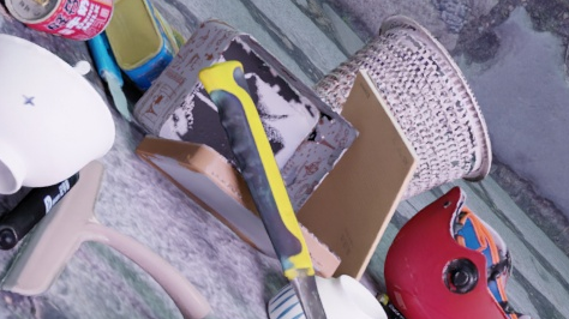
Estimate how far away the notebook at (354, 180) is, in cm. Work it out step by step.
Opposite edges: (387, 110), (318, 274)
Actual size ≈ 17.5 cm
Size in pixels = √((387 − 318)² + (274 − 110)²) = 178 px
Focal length ≈ 1100 px
Distance = focal length × actual size ÷ size in pixels = 1100 × 17.5 ÷ 178 = 108.1 cm
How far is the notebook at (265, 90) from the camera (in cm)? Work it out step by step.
Opposite edges: (153, 95), (303, 95)
Actual size ≈ 16.6 cm
Size in pixels = 303 − 153 = 150 px
Distance = focal length × actual size ÷ size in pixels = 1100 × 16.6 ÷ 150 = 121.7 cm
